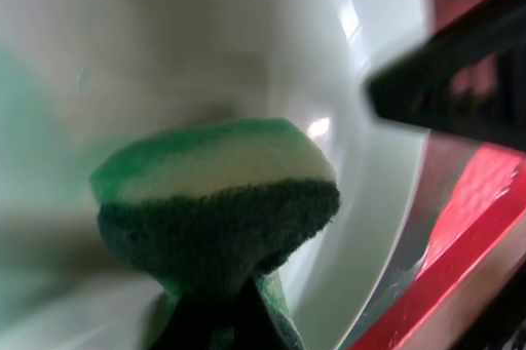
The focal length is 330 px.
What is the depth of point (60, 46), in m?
0.067
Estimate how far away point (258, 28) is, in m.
0.091
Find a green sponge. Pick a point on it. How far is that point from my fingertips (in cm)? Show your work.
Where the fingertips would meet: pixel (220, 289), depth ≈ 9.5 cm
Green sponge: pixel (228, 230), depth ≈ 7.4 cm
Ahead = object depth - fingertip depth = 7.4 - 9.5 = -2.1 cm
Right of the fingertips ≈ 0.2 cm
Down from the fingertips ≈ -2.1 cm
Distance = √(ahead² + right² + down²) = √((-2.1)² + 0.2² + (-2.1)²) = 3.0 cm
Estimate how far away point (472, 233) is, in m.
0.234
